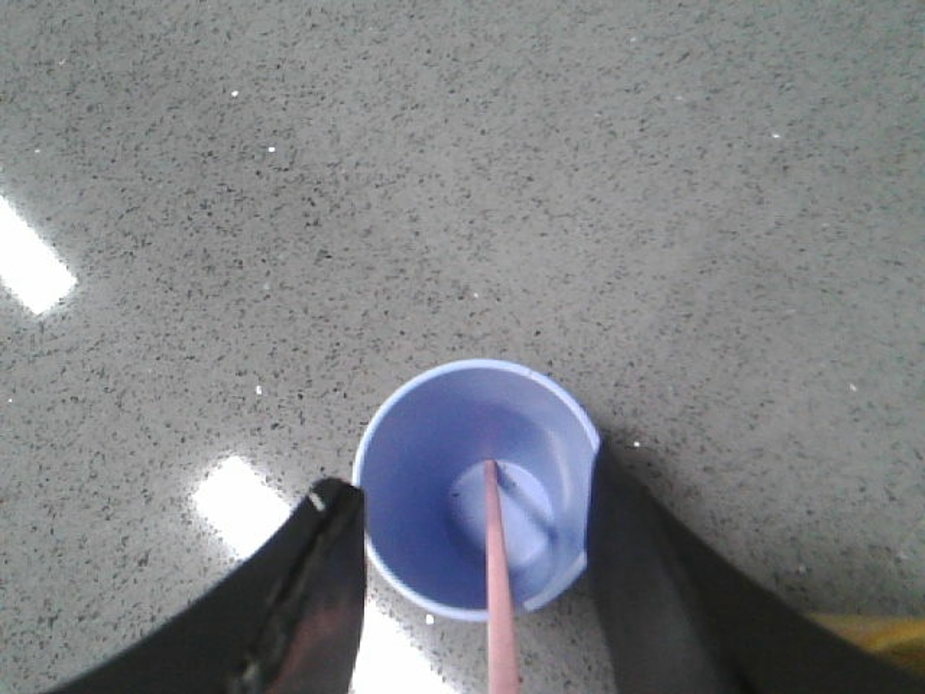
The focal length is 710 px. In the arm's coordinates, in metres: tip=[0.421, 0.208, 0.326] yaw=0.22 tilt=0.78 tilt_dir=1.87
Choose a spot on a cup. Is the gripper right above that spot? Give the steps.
Cup: pixel (421, 522)
Going straight down, the gripper lands at: (502, 576)
Gap right in the image ≈ -0.033 m
Gap up in the image ≈ 0.026 m
Image right, in the arm's axes = (cos(yaw), sin(yaw)) = (cos(0.22), sin(0.22)) = (0.976, 0.218)
Image up, in the arm's axes = (-sin(yaw), cos(yaw)) = (-0.218, 0.976)
Move = gap right * image right + gap up * image up = -0.033 * (0.976, 0.218) + 0.026 * (-0.218, 0.976) = (-0.038, 0.018) m
Goal = tip + move = (0.421, 0.208) + (-0.038, 0.018) = (0.383, 0.226) m
Length of the move = sqrt((-0.038)^2 + 0.018^2) = 0.042 m
Lined up (within 0.02 m)? 0.042 >= 0.02, so no
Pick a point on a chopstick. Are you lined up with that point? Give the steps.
Chopstick: pixel (495, 566)
Going straight down, the gripper lands at: (502, 576)
Gap right in the image ≈ -0.002 m
Gap up in the image ≈ 0.004 m
Image right, in the arm's axes = (cos(yaw), sin(yaw)) = (cos(0.22), sin(0.22)) = (0.976, 0.218)
Image up, in the arm's axes = (-sin(yaw), cos(yaw)) = (-0.218, 0.976)
Move = gap right * image right + gap up * image up = -0.002 * (0.976, 0.218) + 0.004 * (-0.218, 0.976) = (-0.003, 0.003) m
Goal = tip + move = (0.421, 0.208) + (-0.003, 0.003) = (0.418, 0.211) m
Length of the move = sqrt((-0.003)^2 + 0.003^2) = 0.004 m
Lined up (within 0.02 m)? 0.004 < 0.02, so yes
